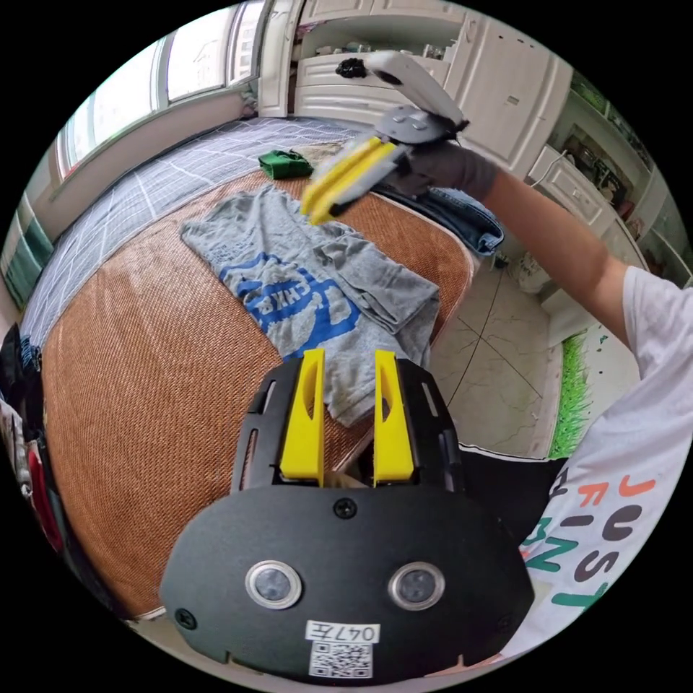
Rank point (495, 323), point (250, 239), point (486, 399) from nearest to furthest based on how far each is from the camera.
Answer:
point (250, 239), point (486, 399), point (495, 323)

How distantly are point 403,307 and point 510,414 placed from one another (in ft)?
5.571

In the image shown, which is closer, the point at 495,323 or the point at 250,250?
the point at 250,250

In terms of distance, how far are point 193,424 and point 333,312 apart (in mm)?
356

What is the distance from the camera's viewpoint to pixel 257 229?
1.681 feet

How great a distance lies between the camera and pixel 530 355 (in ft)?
5.496

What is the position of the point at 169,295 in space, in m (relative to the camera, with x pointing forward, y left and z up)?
(0.394, 0.466, 0.151)

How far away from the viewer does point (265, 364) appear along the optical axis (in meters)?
0.361

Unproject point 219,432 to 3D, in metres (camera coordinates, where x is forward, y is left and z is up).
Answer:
(0.298, 0.224, -0.138)

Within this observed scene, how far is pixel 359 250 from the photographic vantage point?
50.6cm

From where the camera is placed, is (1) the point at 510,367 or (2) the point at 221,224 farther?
(1) the point at 510,367

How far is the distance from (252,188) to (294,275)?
599 millimetres

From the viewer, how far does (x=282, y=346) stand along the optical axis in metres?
0.377

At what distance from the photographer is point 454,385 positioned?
1388 mm

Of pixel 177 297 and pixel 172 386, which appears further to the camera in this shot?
pixel 177 297

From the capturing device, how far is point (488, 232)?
59.1cm

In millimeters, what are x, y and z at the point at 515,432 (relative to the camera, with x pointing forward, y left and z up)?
(1324, -1452, -685)

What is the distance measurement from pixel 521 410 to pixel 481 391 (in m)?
0.568

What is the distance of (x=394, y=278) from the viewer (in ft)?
1.551

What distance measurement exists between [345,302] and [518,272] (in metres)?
3.020

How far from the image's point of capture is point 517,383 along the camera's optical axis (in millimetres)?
1505

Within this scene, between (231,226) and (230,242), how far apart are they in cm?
10.3

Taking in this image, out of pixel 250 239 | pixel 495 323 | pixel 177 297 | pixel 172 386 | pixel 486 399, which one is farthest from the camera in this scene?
pixel 495 323
